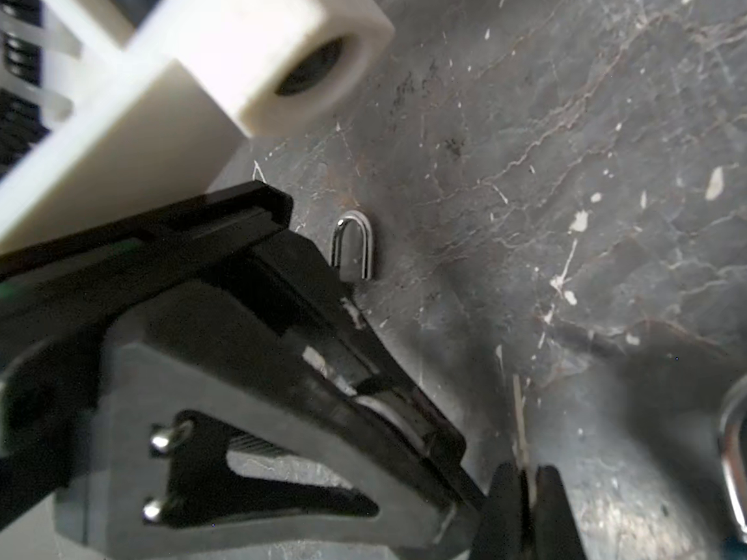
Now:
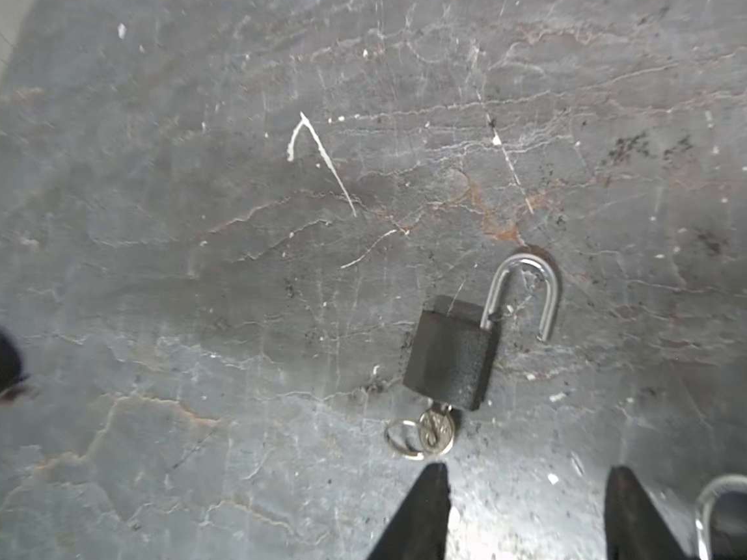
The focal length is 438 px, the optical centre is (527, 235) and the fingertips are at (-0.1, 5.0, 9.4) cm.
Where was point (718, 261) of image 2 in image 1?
[460, 162]
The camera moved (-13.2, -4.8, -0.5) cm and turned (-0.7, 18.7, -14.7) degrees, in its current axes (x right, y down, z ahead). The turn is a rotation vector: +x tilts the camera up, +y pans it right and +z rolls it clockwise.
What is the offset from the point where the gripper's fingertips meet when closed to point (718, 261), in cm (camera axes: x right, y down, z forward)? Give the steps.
In image 1: (460, 162)
Lens distortion: small
With the camera's turn undone = (460, 162) rotated by (0.7, -18.7, 14.7) degrees = (326, 113)
Disparity in x = 326 - 718 = -392 px
Pixels from centre = 326 - 527 = -201 px
Depth = (focal length × move right - pixels from centre × move ahead) / disparity = (438 × (-13.2) - (-201) × (-0.5)) / (-392) = (-5781.6 - 100.5) / (-392) = -5882.1 / (-392) = 15.0 cm
Right of the camera = (x - centre x) × depth / focal length = (718 - 527) × 15.0 / 438 = 6.5 cm
Down from the camera = (y - centre y) × depth / focal length = (261 - 235) × 15.0 / 438 = 0.9 cm
Offset = (right, down, depth) - fingertips = (6.5, 0.9, 15.0) - (-0.1, 5.0, 9.4) = (6.6, -4.1, 5.6) cm
Between the fingers? no
